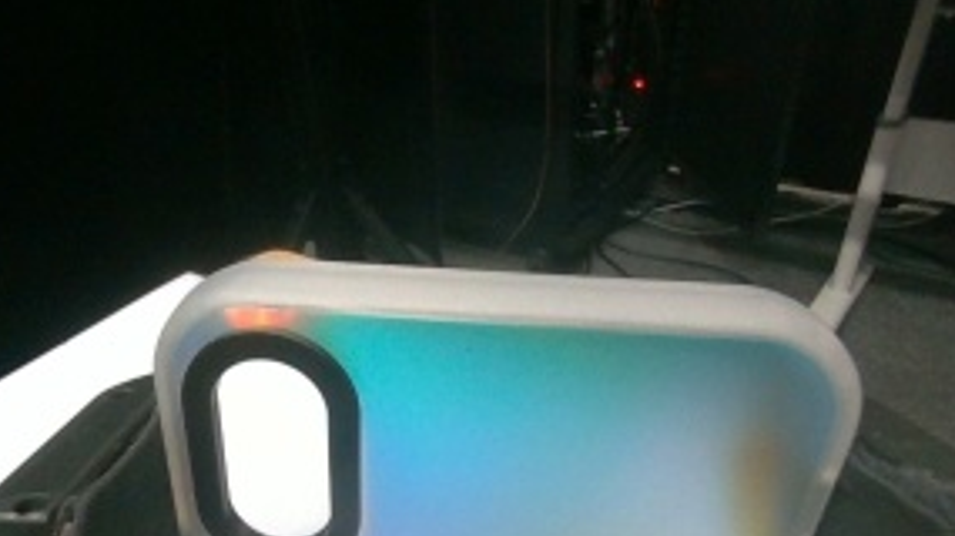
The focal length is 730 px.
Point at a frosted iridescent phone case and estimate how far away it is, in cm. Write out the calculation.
Location: (511, 527)
Edges: (179, 517), (819, 517)
Size in pixels = 819 - 179 = 640 px
Physical size ≈ 6.7 cm
Depth = focal length * physical size / size in pixels = 730 * 6.7 / 640 = 7.6 cm
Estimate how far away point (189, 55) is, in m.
1.348
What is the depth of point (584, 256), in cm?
183.6
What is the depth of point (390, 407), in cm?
7.1
